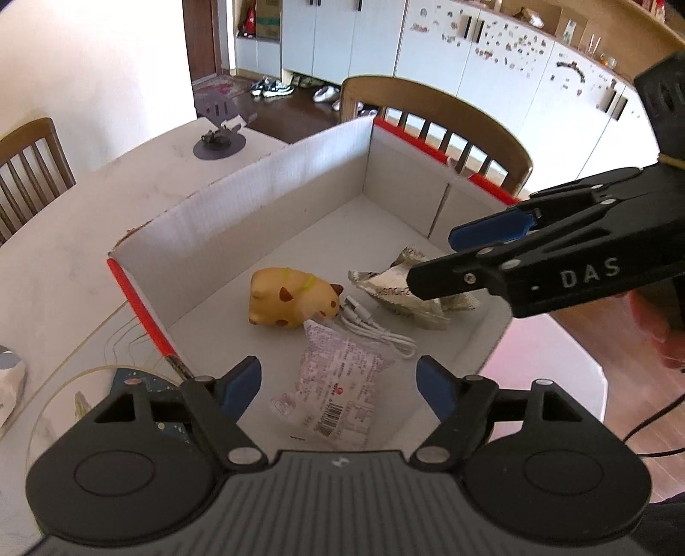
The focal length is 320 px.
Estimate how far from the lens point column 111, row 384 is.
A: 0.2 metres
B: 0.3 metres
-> A: 0.2 metres
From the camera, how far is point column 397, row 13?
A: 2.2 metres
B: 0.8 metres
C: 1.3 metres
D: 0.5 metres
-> C: 1.3 metres
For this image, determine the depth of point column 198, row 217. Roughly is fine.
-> 0.2 metres
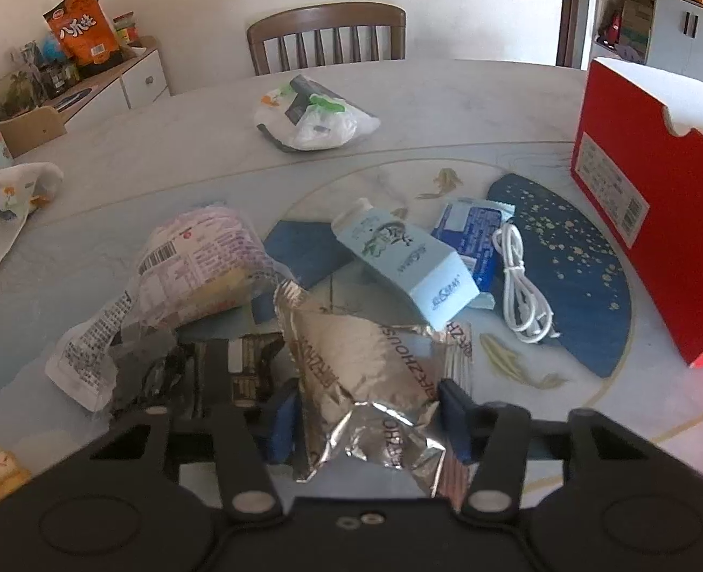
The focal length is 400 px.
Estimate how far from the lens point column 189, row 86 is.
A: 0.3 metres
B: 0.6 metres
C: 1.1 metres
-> C: 1.1 metres
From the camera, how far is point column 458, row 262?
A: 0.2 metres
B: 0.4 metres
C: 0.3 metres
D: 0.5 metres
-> A: 0.2 metres
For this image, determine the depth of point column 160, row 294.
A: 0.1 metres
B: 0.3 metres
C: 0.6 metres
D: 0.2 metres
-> D: 0.2 metres
